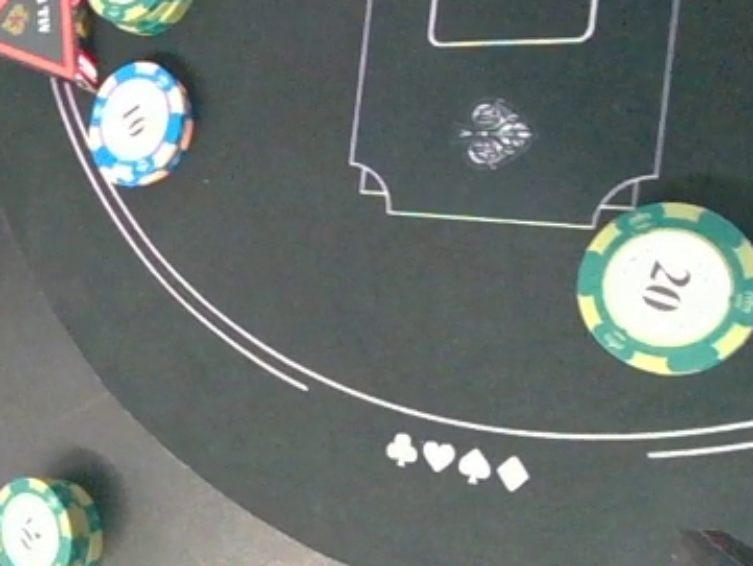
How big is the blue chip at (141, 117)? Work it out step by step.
Real span ~ 4.3 cm
Edges: (127, 187), (152, 64)
Span in the image = sqrt((152 - 127)**2 + (187 - 64)**2) = 126 px
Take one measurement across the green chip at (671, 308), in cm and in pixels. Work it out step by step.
Real span ~ 4.0 cm
Edges: (671, 203), (671, 374)
Span in the image = 374 - 203 = 171 px
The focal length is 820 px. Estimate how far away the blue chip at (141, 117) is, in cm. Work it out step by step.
Depth = focal length * real span / span in the image = 820 * 4.3 / 126 = 28.0 cm
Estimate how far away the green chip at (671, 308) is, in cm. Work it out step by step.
Depth = focal length * real span / span in the image = 820 * 4.0 / 171 = 19.2 cm
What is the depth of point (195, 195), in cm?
28.0
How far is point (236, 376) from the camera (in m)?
0.269
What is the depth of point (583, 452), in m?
0.215
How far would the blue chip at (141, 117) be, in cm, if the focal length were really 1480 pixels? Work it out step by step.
Depth = focal length * real span / span in the image = 1480 * 4.3 / 126 = 50.5 cm
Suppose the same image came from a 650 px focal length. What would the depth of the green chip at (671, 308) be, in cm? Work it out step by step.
Depth = focal length * real span / span in the image = 650 * 4.0 / 171 = 15.2 cm
